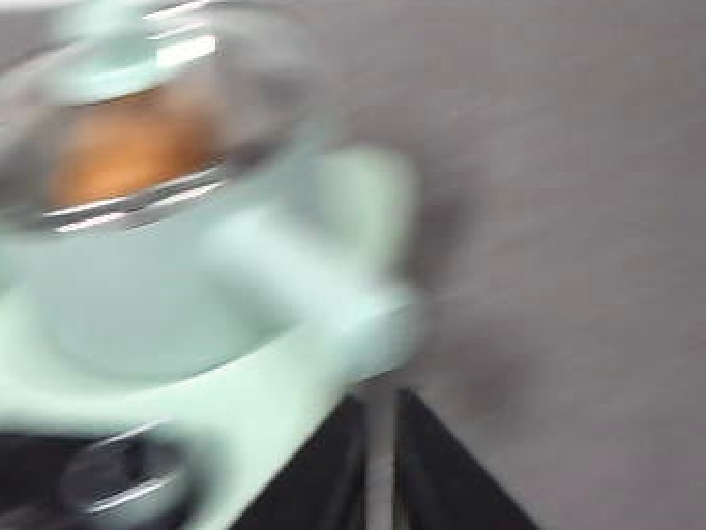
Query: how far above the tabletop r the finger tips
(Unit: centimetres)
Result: 23.1
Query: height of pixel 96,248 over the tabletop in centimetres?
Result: 12.8
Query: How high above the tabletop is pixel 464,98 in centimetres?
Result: 0.0
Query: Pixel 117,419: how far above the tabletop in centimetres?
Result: 5.4
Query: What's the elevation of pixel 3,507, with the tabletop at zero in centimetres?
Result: 5.6
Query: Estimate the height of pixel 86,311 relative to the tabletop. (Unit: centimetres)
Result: 9.8
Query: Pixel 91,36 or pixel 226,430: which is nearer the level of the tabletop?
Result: pixel 226,430
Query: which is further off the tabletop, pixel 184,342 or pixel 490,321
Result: pixel 184,342
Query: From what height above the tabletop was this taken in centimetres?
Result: 32.8
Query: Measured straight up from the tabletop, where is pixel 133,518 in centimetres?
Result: 6.3
